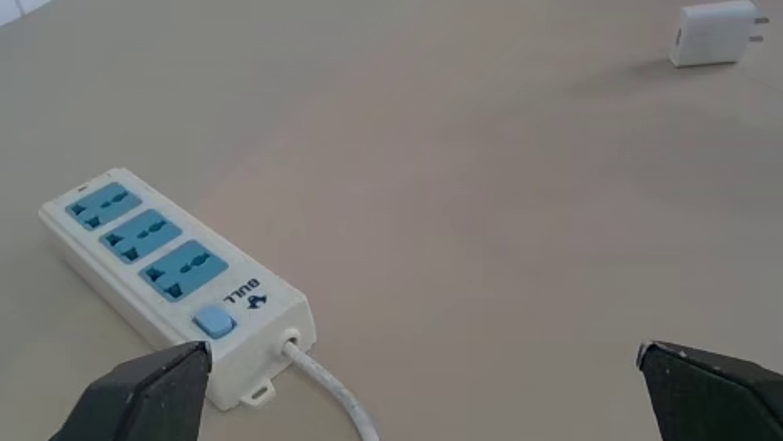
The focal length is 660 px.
The light blue switch, compared to the white charger, appears on the left side in the image.
Vertical direction in the photo, the light blue switch to the white charger: up.
Compared with the light blue switch, the white charger is, in distance from the camera, farther.
